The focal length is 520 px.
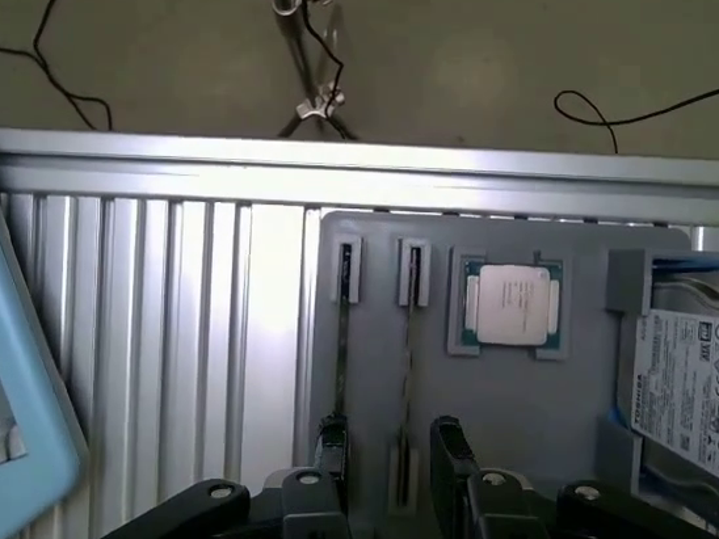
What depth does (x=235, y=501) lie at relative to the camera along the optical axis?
0.315 ft

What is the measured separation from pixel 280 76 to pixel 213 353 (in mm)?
983

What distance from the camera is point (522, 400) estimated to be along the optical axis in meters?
0.286

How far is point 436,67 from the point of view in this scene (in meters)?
1.152

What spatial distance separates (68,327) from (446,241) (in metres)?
0.220

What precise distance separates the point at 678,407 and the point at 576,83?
110.4 cm

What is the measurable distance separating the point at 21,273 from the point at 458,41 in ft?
3.607

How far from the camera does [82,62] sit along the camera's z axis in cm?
113.5

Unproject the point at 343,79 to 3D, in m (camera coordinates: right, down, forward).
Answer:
(-0.037, -0.419, 1.145)

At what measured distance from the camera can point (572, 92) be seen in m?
1.157

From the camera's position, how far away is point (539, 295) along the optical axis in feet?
0.898

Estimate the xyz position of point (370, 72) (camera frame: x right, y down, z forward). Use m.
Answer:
(0.024, -0.434, 1.147)

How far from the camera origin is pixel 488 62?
1.157m

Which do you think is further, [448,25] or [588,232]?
[448,25]

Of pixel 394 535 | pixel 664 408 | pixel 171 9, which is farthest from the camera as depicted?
pixel 171 9

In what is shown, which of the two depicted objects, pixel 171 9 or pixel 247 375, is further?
pixel 171 9

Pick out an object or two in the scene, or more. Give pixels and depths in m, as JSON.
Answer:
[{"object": "white label", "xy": [693, 380], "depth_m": 0.218}, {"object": "flat grey plastic tray", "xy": [373, 366], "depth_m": 0.285}, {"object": "ram", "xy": [406, 353], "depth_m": 0.285}, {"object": "square silver processor chip", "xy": [511, 303], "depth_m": 0.273}]

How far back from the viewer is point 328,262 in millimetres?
285
